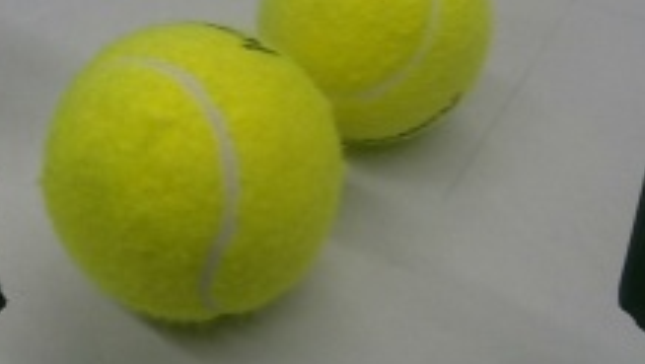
Input: Between the point at (557, 312) and the point at (193, 267), which is further from where the shot was taken?
Output: The point at (557, 312)
Input: Between the point at (498, 264) and the point at (137, 57), what's closest to the camera?
Output: The point at (137, 57)
Input: From the camera's point of view, which is nearer: the point at (575, 359) or the point at (584, 84)?
Output: The point at (575, 359)
Input: Tell me how far it is between the point at (137, 57) and the point at (575, 359). In cm, please.
Output: 11.9 cm
Input: Checking: how far is the point at (498, 264) from the point at (193, 267)? In cm, please.
Output: 8.7 cm
Input: the point at (45, 332) further than 7 cm from cam
Output: Yes
